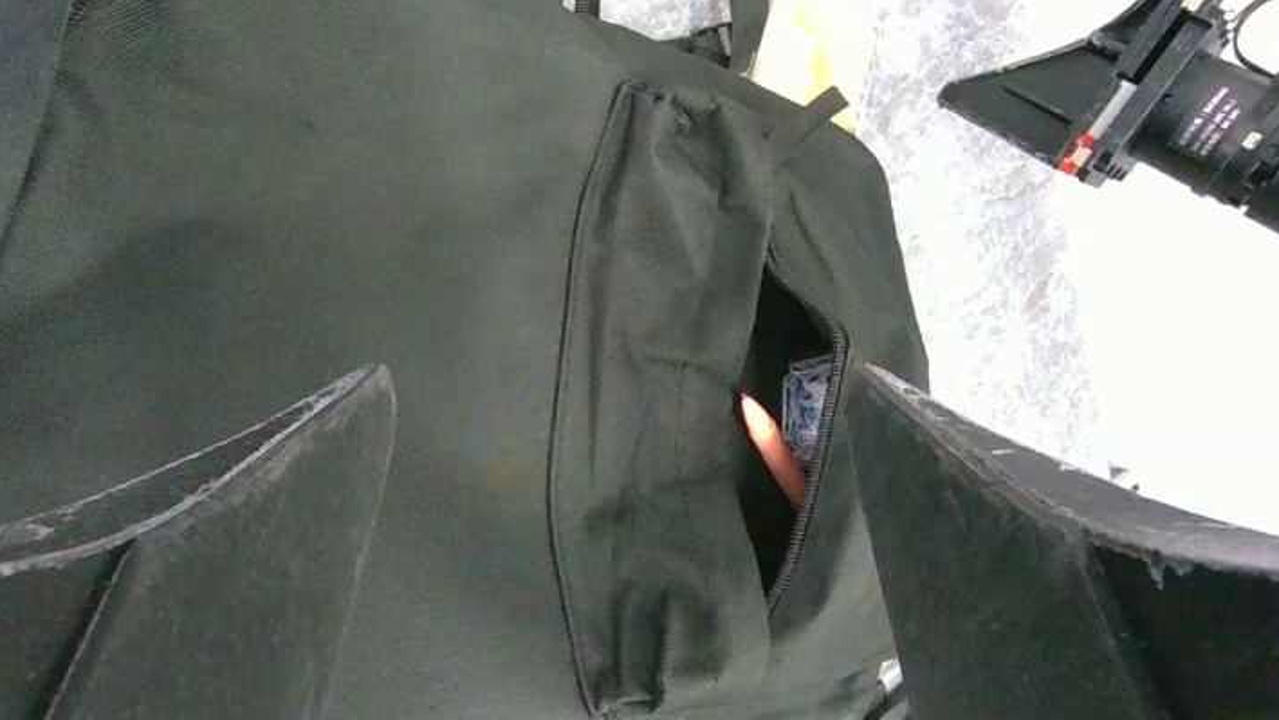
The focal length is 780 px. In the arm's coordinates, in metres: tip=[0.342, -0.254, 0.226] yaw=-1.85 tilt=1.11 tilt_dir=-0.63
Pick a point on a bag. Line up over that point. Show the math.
Bag: pixel (269, 161)
Going straight down, the gripper lands at: (339, 386)
Offset right in the image ≈ -0.044 m
Offset up in the image ≈ 0.067 m
Image right, in the arm's axes = (cos(yaw), sin(yaw)) = (cos(-1.85), sin(-1.85)) = (-0.276, -0.961)
Image up, in the arm's axes = (-sin(yaw), cos(yaw)) = (0.961, -0.276)
Move = offset right · image right + offset up · image up = -0.044 · (-0.276, -0.961) + 0.067 · (0.961, -0.276) = (0.077, 0.024) m
Goal = tip + move = (0.342, -0.254) + (0.077, 0.024) = (0.419, -0.230) m
Length of the move = √(0.077² + 0.024²) = 0.081 m
Lined up before the move (within 0.02 m)? 0.081 ≥ 0.02, so no
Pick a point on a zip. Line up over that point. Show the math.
Zip: pixel (837, 332)
Going straight down, the gripper lands at: (339, 386)
Offset right in the image ≈ 0.123 m
Offset up in the image ≈ 0.017 m
Image right, in the arm's axes = (cos(yaw), sin(yaw)) = (cos(-1.85), sin(-1.85)) = (-0.276, -0.961)
Image up, in the arm's axes = (-sin(yaw), cos(yaw)) = (0.961, -0.276)
Move = offset right · image right + offset up · image up = 0.123 · (-0.276, -0.961) + 0.017 · (0.961, -0.276) = (-0.018, -0.123) m
Goal = tip + move = (0.342, -0.254) + (-0.018, -0.123) = (0.324, -0.377) m
Length of the move = √((-0.018)² + (-0.123)²) = 0.124 m
Lined up before the move (within 0.02 m)? 0.124 ≥ 0.02, so no
